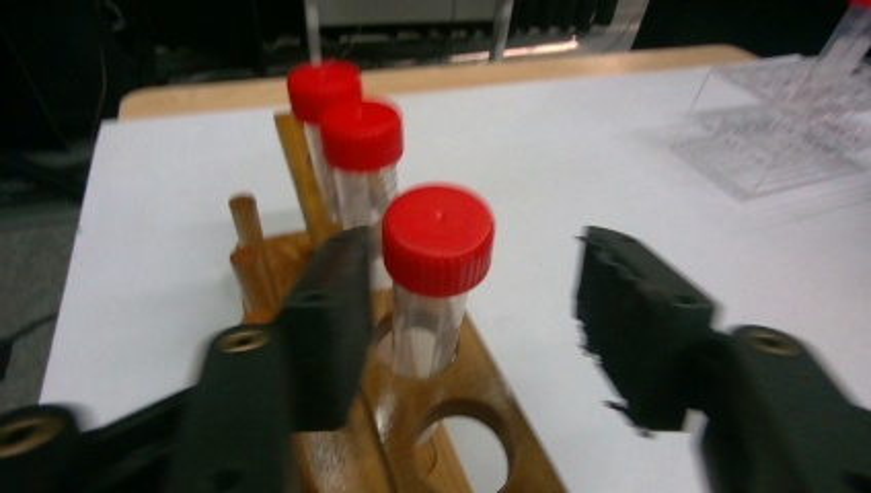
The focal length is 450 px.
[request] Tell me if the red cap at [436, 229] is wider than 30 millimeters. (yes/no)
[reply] No.
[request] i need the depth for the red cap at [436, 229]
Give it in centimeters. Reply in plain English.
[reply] The camera sees the red cap at [436, 229] at a depth of 7.8 centimeters.
